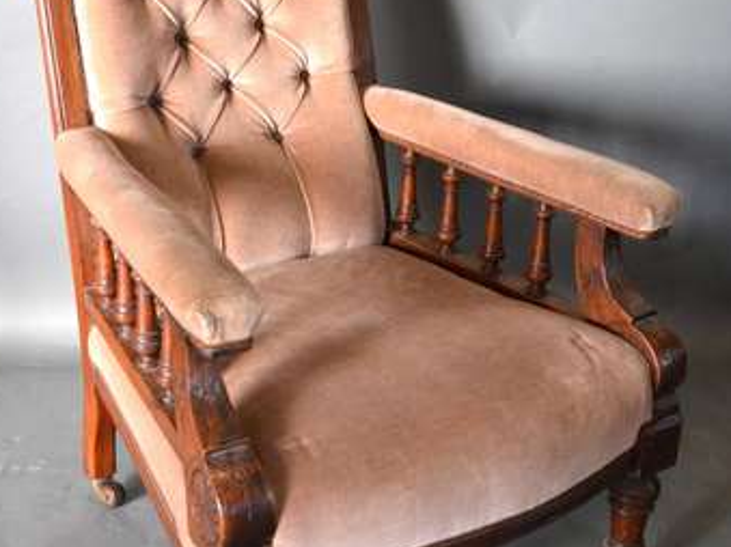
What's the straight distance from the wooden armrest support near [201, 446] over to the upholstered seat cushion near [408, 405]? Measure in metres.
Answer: 0.22 meters
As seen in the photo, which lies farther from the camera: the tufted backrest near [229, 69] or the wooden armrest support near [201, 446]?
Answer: the tufted backrest
